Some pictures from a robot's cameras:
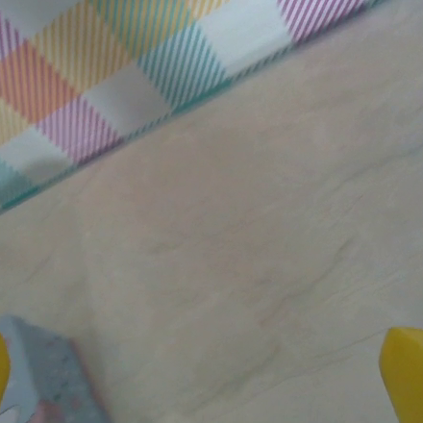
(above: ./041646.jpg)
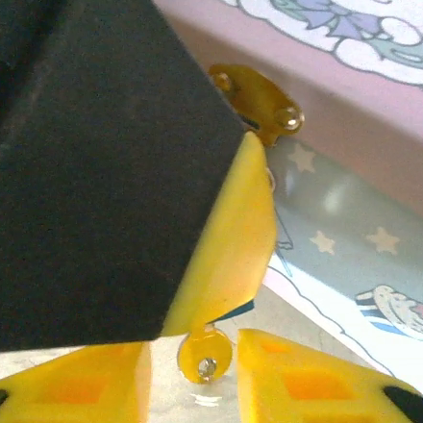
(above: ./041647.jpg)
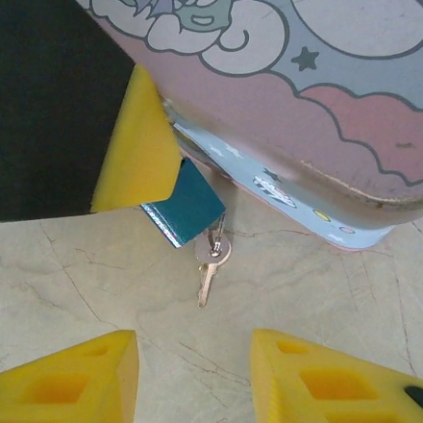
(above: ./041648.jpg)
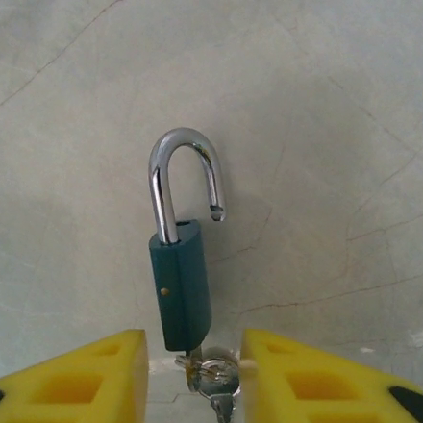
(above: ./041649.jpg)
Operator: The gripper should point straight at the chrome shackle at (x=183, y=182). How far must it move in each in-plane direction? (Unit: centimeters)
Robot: Adjust 0.2 centimeters left and 3.4 centimeters up.
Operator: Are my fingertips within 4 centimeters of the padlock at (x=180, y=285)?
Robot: Yes
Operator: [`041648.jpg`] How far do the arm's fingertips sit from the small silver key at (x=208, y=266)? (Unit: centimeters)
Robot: roughly 6.1 centimeters
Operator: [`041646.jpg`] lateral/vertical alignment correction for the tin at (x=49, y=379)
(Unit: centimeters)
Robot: Translate 10.9 centimeters left and 17.6 centimeters down.
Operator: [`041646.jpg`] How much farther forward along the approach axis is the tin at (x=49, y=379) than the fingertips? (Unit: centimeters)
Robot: Roughly 13.4 centimeters.
